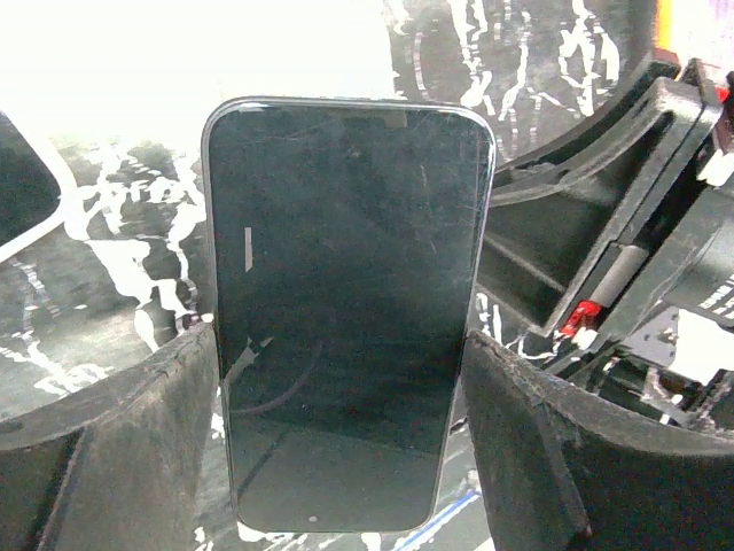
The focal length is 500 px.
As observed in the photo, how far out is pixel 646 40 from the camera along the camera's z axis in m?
0.332

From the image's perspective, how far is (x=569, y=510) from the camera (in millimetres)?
78

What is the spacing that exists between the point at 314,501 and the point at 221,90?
15.9 cm

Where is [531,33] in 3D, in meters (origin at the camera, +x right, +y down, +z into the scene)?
(0.091, -0.134, 0.279)

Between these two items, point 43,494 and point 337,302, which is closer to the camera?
point 43,494

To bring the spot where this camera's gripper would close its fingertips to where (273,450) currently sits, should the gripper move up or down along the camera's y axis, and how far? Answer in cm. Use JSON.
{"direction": "down", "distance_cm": 3.5}

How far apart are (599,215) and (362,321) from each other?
0.319 ft

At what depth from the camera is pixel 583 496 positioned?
0.074 meters

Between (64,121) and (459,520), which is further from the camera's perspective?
(459,520)

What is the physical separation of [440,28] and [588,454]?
0.228 metres

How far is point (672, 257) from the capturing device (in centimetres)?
16.3

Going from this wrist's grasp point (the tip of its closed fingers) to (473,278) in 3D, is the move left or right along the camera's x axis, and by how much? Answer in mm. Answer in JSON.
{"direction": "right", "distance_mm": 36}

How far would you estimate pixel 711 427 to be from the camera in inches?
12.42

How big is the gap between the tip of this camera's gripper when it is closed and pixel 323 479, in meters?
0.046

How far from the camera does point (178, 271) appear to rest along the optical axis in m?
0.208

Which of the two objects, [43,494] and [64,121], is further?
[64,121]

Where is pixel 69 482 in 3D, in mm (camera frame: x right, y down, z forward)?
(-41, 29, 66)

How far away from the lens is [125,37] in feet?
0.577

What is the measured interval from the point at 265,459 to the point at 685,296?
6.11 inches

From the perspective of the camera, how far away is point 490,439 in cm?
12.0

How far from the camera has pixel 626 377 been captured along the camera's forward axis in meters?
0.379

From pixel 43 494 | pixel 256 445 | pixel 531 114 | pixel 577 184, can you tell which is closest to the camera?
pixel 43 494

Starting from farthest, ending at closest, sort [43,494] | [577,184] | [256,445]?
1. [577,184]
2. [256,445]
3. [43,494]

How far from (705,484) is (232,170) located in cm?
10.5

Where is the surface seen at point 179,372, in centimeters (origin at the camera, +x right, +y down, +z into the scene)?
(-4.2, 2.2, 11.0)

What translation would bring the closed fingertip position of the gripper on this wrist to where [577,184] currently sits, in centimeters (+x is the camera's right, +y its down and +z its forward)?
(7.9, -5.0, 2.1)

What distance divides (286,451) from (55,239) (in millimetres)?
118
